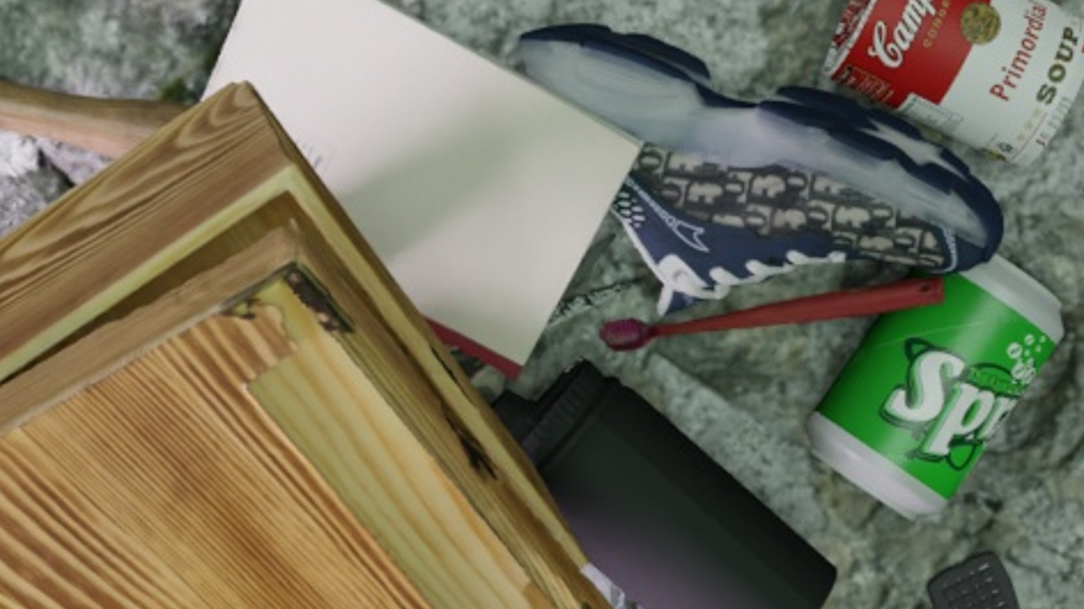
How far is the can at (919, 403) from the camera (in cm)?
113.3
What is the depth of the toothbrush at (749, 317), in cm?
111.8
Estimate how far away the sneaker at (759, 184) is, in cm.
109.9
